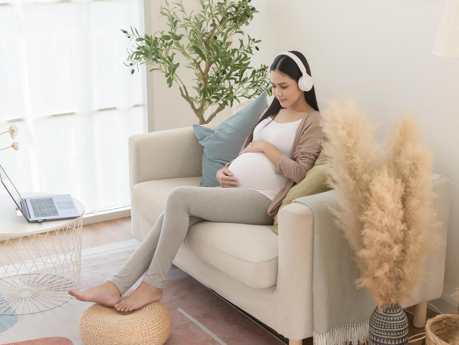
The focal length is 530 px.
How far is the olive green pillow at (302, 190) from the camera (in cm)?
214.5
